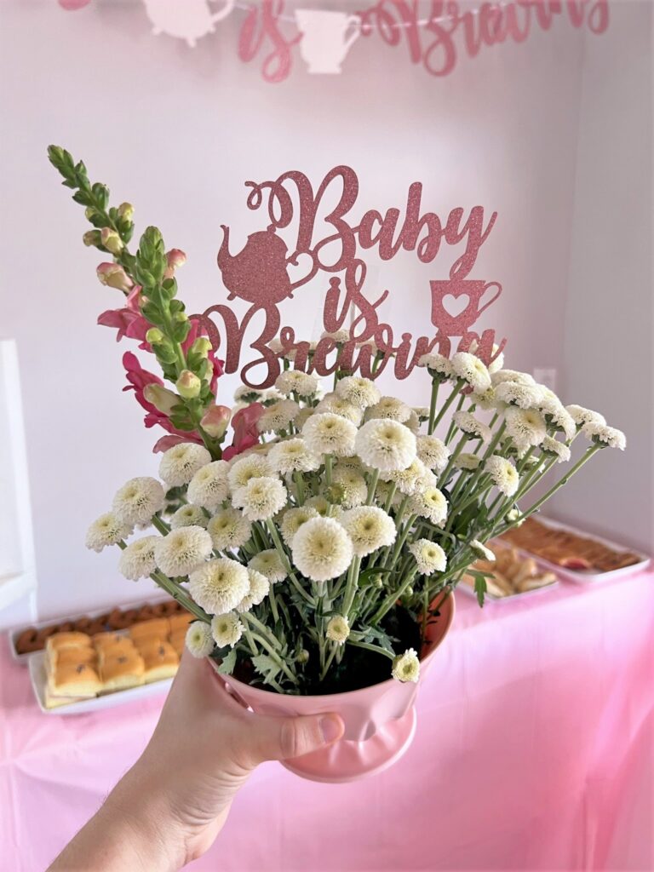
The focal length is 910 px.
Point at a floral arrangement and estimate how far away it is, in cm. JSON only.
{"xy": [315, 486], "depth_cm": 51.6}
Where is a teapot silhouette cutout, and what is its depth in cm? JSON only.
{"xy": [259, 268], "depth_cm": 54.3}
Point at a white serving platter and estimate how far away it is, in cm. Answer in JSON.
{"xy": [75, 617], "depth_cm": 114.4}
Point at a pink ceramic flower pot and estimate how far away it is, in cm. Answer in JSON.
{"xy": [358, 714], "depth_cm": 53.2}
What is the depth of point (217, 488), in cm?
46.8
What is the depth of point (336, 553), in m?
0.438
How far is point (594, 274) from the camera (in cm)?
146.7
